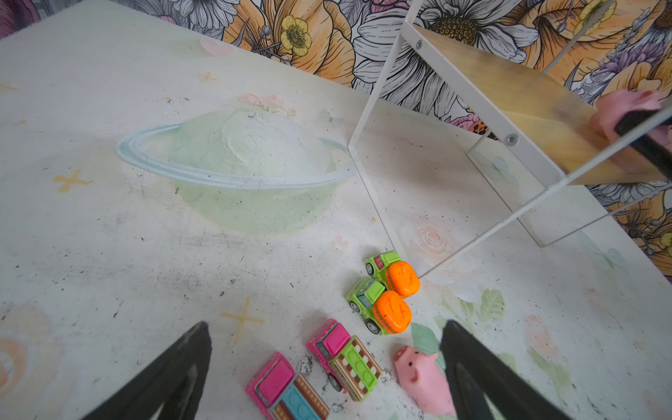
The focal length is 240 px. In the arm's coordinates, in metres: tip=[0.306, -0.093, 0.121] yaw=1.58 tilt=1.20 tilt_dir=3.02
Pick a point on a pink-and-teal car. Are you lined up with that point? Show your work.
Pink-and-teal car: pixel (285, 398)
Going straight down, the gripper lands at: (284, 370)
Gap right in the image ≈ 0.001 m
Gap up in the image ≈ -0.014 m
Image right, in the arm's axes = (cos(yaw), sin(yaw)) = (cos(1.58), sin(1.58)) = (-0.009, 1.000)
Image up, in the arm's axes = (-sin(yaw), cos(yaw)) = (-1.000, -0.009)
Move = gap right * image right + gap up * image up = 0.001 * (-0.009, 1.000) + (-0.014) * (-1.000, -0.009) = (0.014, 0.001) m
Target = tip + move = (0.306, -0.093) + (0.014, 0.001) = (0.320, -0.092) m
Distance to move = sqrt(0.014^2 + 0.001^2) = 0.014 m
Lined up (within 0.02 m)? 0.014 < 0.02, so yes
